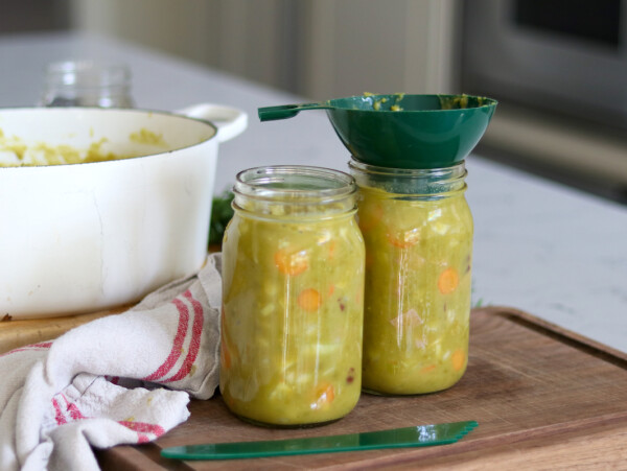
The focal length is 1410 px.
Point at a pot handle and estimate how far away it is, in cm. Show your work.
Location: (219, 118)
Edges: (178, 110), (246, 127)
Apparent size = √((246 − 178)² + (127 − 110)²) = 70 px
Physical size ≈ 6.3 cm
Depth = focal length × physical size ÷ apparent size = 1410 × 6.3 ÷ 70 = 126.9 cm
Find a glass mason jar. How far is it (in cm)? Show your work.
Location: (293, 298)
Edges: (288, 425), (295, 166)
Apparent size = √((295 − 288)² + (425 − 166)²) = 259 px
Physical size ≈ 16.9 cm
Depth = focal length × physical size ÷ apparent size = 1410 × 16.9 ÷ 259 = 92.0 cm
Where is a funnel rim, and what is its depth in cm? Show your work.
Location: (404, 95)
Edges: (325, 103), (496, 101)
Apparent size = √((496 − 325)² + (103 − 101)²) = 171 px
Physical size ≈ 11.7 cm
Depth = focal length × physical size ÷ apparent size = 1410 × 11.7 ÷ 171 = 96.5 cm
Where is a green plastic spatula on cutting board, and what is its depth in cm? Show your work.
Location: (324, 443)
Edges: (164, 455), (474, 427)
Apparent size = √((474 − 164)² + (455 − 427)²) = 311 px
Physical size ≈ 19.9 cm
Depth = focal length × physical size ÷ apparent size = 1410 × 19.9 ÷ 311 = 90.2 cm
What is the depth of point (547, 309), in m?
1.274
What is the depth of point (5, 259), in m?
1.022
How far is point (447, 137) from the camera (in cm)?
93.8
